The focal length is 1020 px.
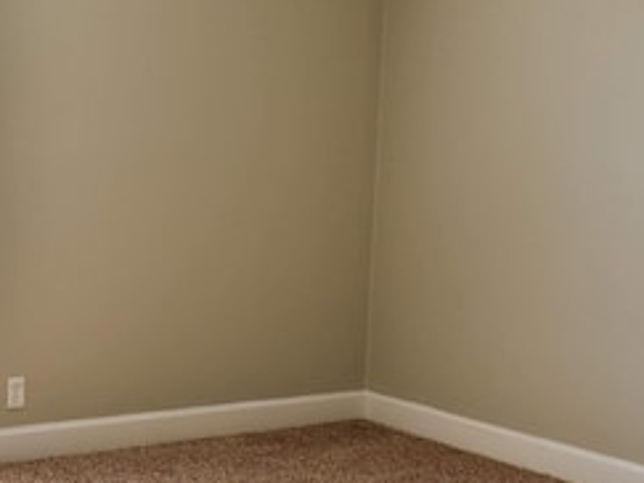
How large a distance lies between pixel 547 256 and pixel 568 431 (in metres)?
0.70

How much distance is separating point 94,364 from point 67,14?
1.41 m

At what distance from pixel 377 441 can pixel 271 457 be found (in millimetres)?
587

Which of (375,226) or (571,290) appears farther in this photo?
(375,226)

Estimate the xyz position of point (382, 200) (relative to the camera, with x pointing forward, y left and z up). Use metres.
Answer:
(5.03, -0.27, 0.19)

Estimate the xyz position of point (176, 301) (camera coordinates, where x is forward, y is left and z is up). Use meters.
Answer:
(4.35, 0.63, -0.26)

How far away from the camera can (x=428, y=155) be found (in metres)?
4.83

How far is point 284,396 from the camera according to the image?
4784mm

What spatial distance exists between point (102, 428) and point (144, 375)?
30 centimetres

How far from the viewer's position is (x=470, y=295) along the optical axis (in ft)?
15.2

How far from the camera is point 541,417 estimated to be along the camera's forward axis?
4371 mm

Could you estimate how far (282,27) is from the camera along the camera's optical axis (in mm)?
4632

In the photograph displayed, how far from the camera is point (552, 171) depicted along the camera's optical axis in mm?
4344

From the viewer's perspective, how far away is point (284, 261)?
4727mm

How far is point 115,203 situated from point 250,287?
2.64 ft

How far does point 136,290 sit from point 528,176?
5.52 feet

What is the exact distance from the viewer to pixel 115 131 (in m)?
4.10

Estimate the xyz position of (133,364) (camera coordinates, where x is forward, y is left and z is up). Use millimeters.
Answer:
(4226, 791, -520)

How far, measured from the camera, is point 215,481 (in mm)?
3845

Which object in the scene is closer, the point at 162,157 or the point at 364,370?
the point at 162,157

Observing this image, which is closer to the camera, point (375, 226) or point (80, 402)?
point (80, 402)
